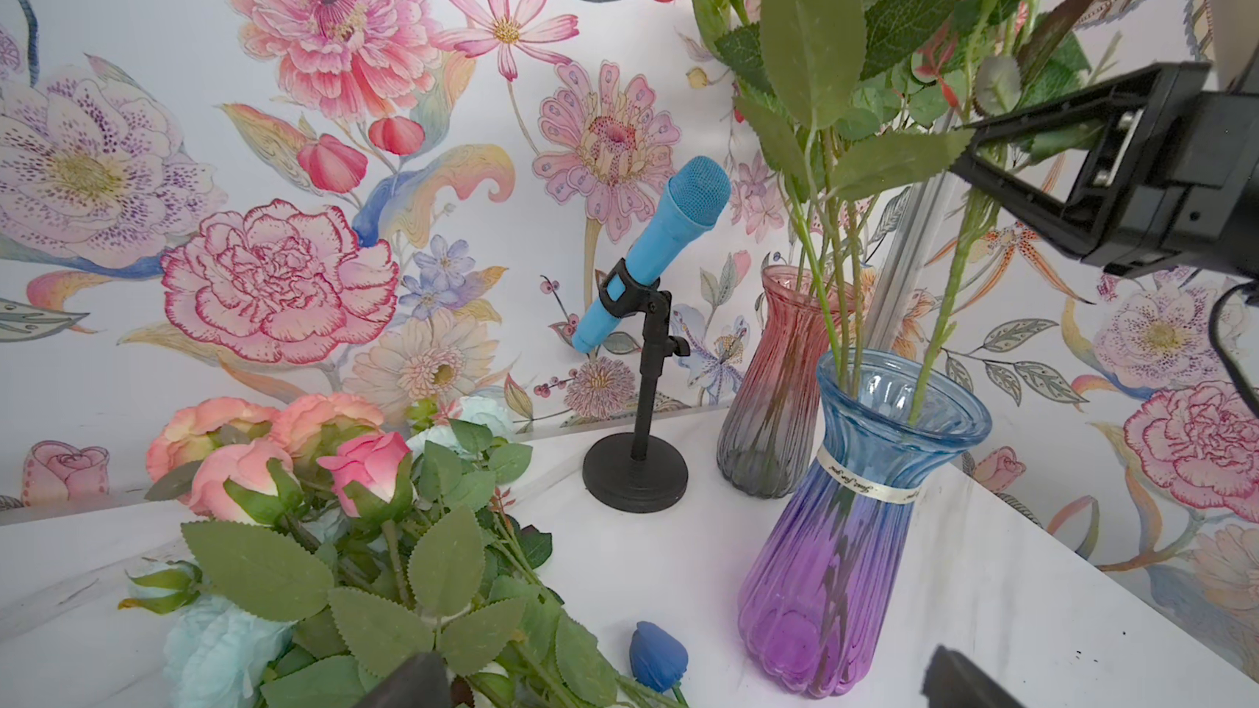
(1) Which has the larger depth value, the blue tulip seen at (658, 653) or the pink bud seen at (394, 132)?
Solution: the pink bud
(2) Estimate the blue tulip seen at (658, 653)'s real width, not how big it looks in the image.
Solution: 3.9 centimeters
